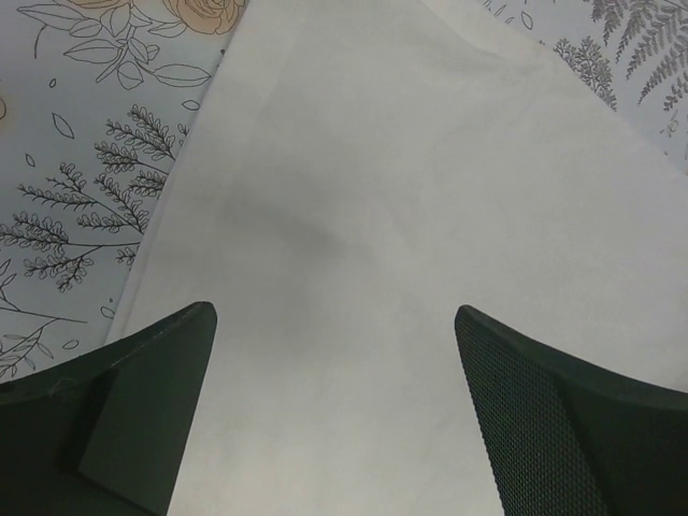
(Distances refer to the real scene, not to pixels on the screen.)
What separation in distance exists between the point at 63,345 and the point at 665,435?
20.3cm

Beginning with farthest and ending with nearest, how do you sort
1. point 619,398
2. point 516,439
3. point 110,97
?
point 110,97, point 516,439, point 619,398

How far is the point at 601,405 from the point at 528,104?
19.1 centimetres

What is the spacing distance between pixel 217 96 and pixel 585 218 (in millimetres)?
218

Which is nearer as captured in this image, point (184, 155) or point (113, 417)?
point (113, 417)

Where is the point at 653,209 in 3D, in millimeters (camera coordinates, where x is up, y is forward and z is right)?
(34, 267, 203)

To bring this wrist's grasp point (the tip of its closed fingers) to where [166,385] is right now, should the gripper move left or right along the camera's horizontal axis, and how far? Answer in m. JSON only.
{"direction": "left", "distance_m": 0.043}

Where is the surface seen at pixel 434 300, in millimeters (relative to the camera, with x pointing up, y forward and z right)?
(-21, 234, 55)

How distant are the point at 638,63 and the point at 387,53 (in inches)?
5.96

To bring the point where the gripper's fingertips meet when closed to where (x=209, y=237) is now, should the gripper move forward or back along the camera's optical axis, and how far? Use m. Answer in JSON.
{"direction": "forward", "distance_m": 0.035}

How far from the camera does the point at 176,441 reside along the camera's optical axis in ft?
0.38

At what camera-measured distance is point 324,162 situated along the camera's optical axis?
0.628ft

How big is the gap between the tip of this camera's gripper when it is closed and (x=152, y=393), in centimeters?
6.6

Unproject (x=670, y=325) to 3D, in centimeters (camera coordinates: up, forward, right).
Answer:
(-4.7, 30.9, 24.8)

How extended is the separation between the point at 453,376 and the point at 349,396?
0.218 feet

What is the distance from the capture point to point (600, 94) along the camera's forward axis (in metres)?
0.23

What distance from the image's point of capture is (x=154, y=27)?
0.511 feet

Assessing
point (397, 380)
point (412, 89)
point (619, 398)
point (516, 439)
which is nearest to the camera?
point (619, 398)

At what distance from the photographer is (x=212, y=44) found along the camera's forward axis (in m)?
0.16

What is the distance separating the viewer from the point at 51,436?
0.07 metres

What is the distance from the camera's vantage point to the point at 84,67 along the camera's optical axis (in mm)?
153

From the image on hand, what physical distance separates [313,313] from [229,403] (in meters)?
0.06

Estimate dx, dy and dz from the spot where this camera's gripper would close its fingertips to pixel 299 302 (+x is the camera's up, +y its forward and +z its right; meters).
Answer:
(-0.002, 0.059, -0.016)

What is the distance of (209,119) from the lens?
171 millimetres

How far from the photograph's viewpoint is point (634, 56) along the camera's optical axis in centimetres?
22.8

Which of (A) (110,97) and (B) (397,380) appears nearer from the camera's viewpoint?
(A) (110,97)

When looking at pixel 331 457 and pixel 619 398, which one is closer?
pixel 619 398
